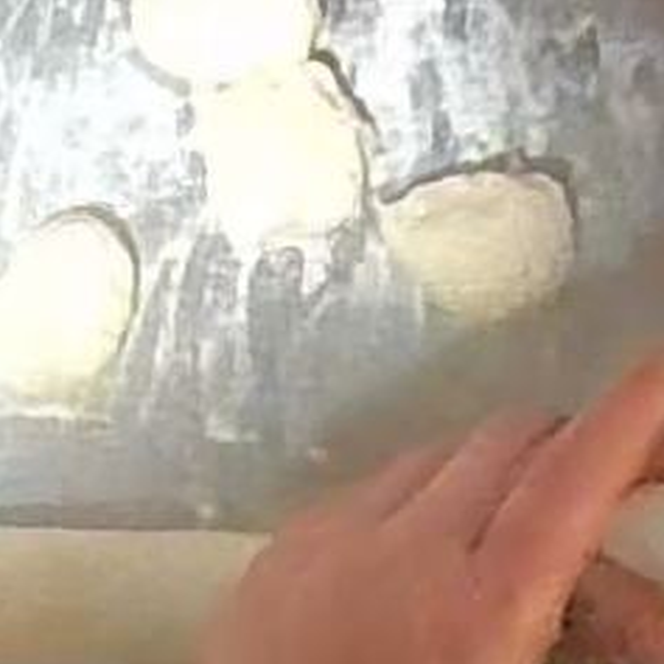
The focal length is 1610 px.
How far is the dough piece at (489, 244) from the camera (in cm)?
44.4
